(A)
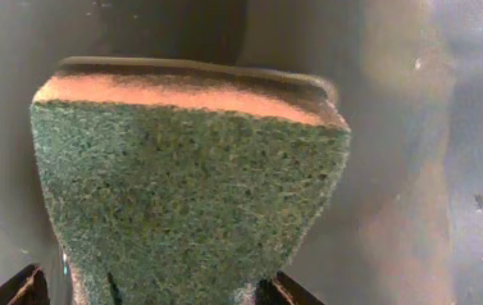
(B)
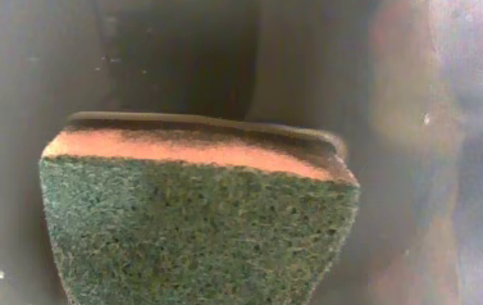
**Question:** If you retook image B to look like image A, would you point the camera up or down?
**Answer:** Down

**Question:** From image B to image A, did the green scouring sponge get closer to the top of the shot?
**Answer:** Yes

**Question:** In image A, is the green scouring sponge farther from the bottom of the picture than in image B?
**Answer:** Yes

